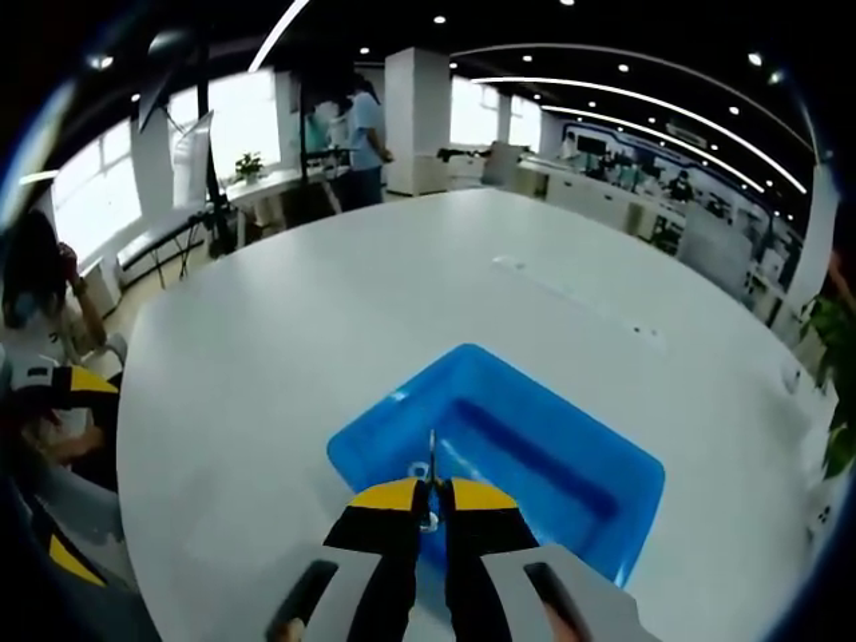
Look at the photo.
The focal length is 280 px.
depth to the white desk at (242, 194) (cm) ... 144.6
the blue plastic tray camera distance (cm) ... 16.1
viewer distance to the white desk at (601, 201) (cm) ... 179.4
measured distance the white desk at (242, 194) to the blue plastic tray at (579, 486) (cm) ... 221.0
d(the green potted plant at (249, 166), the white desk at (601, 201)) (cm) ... 321.5
